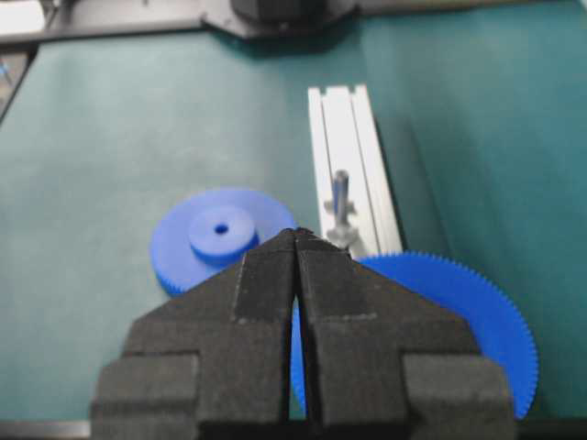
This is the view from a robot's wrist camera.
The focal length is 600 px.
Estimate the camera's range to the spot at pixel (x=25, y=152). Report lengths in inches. 24.9 inches
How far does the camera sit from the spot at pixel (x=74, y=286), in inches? 19.6 inches
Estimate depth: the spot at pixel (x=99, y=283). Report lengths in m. 0.499 metres
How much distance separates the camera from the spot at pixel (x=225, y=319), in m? 0.097 metres
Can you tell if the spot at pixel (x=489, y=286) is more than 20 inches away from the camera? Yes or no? no
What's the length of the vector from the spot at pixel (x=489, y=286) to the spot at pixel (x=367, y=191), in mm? 163 millimetres
